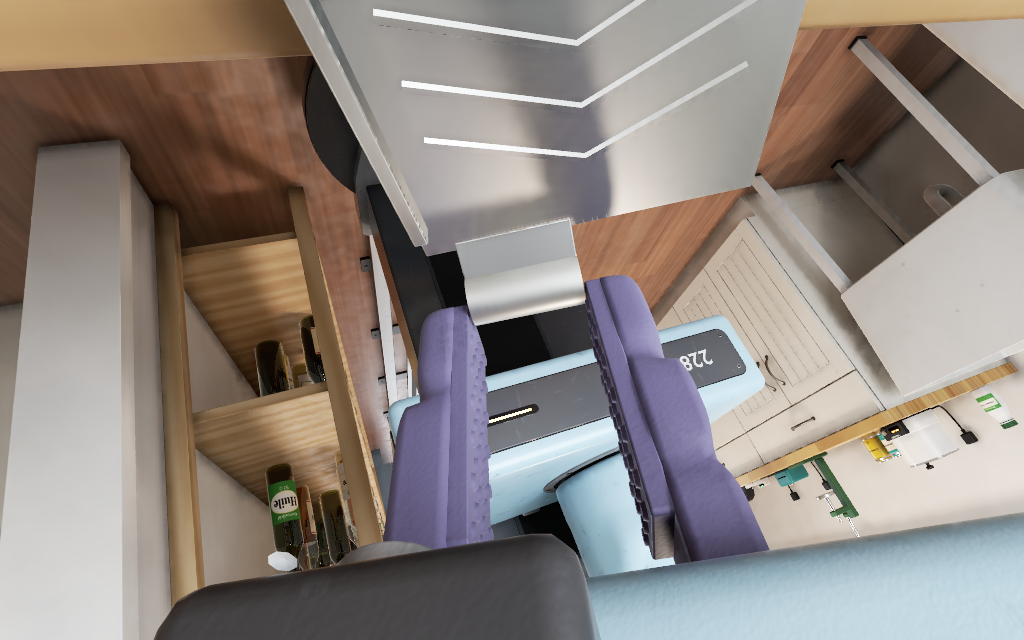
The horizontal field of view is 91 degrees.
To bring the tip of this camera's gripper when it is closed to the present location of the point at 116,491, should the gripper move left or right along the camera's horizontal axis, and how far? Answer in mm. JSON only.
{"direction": "left", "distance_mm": 493}

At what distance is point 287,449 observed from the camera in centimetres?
114.1

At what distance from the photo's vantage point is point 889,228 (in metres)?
1.96

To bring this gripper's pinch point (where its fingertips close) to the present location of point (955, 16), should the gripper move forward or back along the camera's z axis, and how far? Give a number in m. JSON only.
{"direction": "forward", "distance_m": 0.028}

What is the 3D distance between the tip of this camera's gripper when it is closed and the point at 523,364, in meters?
0.63

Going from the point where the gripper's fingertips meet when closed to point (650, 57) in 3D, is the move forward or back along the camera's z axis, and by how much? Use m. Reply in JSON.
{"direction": "back", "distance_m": 0.041}

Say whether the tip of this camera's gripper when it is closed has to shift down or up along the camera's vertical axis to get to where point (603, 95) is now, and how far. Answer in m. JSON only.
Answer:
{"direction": "up", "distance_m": 0.038}

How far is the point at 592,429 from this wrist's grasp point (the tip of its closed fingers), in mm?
298

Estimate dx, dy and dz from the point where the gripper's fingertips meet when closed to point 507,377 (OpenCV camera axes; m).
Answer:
(0.004, 0.044, 0.289)

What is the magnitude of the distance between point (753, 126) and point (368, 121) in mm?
67

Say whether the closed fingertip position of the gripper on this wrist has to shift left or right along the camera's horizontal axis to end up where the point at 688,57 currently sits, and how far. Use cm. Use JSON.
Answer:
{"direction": "right", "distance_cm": 3.5}

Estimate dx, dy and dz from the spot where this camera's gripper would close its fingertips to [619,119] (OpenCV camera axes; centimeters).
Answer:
(2.6, -3.6, -3.2)

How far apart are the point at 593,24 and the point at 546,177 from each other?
0.092 ft

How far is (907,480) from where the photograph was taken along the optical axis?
83.00 inches

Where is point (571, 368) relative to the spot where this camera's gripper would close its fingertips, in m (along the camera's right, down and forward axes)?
(0.057, 0.038, 0.302)

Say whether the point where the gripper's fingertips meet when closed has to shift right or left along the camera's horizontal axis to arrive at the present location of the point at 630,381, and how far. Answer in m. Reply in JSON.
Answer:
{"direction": "right", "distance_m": 0.028}

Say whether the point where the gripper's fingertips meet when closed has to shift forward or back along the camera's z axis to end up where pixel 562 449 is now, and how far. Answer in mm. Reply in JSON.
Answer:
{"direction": "forward", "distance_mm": 267}

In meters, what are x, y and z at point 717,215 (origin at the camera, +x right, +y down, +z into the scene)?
(0.802, -0.408, 1.975)

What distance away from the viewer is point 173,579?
0.74m

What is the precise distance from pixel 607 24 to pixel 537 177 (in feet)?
0.10
